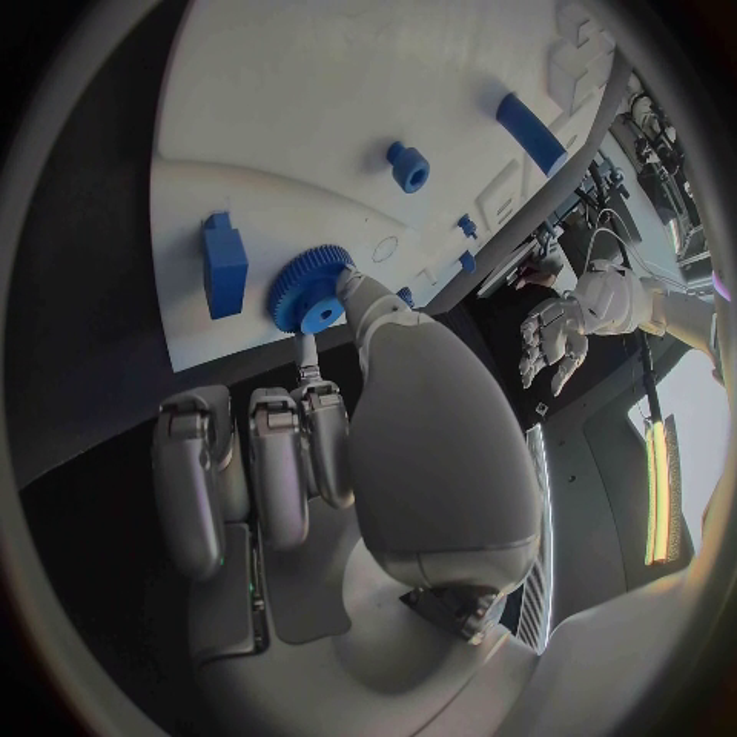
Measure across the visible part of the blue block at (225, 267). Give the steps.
True size ≈ 3.1 cm
Edges: (222, 212), (228, 314)
Size in pixels = √((228 - 222)² + (314 - 212)²) = 102 px
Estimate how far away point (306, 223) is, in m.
0.09
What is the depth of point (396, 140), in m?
0.06
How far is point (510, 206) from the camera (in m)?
0.19
